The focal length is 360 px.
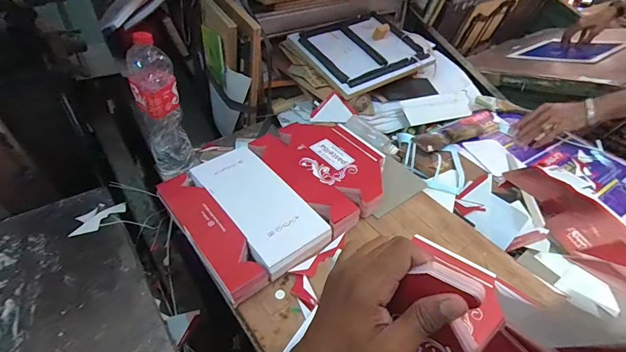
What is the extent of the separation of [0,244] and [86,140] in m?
0.28

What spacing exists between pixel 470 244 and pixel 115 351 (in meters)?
0.55

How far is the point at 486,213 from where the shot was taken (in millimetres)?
676

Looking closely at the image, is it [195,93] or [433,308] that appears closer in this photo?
[433,308]

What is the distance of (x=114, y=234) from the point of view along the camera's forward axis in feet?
2.11

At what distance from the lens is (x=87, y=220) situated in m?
0.68

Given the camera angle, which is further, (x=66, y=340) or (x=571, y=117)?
(x=571, y=117)

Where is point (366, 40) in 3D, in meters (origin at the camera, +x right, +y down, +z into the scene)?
(0.154, -0.388, 1.022)

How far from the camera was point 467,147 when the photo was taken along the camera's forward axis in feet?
2.77

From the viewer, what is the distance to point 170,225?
688 millimetres

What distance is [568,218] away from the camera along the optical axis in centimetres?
67.6

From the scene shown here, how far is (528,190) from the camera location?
729 mm

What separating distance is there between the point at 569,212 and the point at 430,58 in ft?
1.76

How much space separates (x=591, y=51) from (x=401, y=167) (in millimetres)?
1056

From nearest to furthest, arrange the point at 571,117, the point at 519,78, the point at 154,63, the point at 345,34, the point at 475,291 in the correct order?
the point at 475,291, the point at 154,63, the point at 571,117, the point at 345,34, the point at 519,78

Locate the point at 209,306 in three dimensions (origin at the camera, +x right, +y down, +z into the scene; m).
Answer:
(-0.186, 0.235, 0.639)

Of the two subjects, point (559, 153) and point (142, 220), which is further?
point (559, 153)

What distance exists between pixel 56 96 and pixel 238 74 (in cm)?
37.8

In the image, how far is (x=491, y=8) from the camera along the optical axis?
138.4 cm

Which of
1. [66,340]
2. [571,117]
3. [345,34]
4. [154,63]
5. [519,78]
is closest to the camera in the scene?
[66,340]

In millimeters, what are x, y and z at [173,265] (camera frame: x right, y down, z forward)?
(-259, 166, 660)

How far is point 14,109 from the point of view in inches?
26.87

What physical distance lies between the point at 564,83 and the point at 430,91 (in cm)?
40.4
